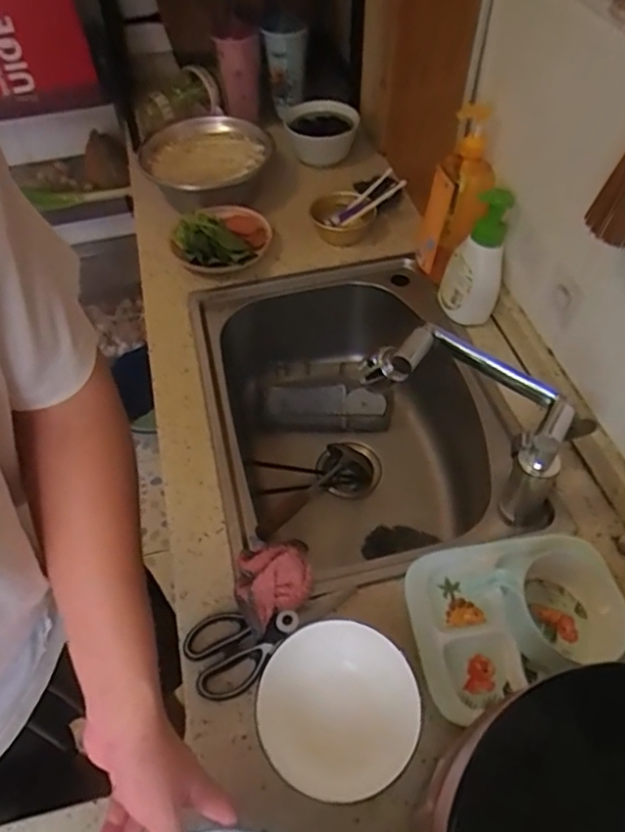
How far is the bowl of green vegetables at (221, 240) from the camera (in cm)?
104.7
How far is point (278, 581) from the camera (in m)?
0.637
